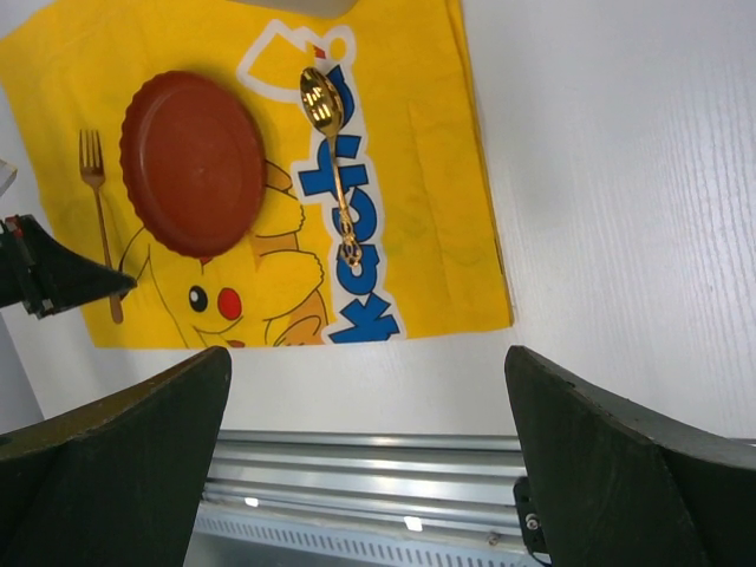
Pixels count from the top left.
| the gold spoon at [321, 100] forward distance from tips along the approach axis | 27 cm |
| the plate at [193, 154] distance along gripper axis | 31 cm |
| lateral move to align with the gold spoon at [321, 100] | left by 4 cm |
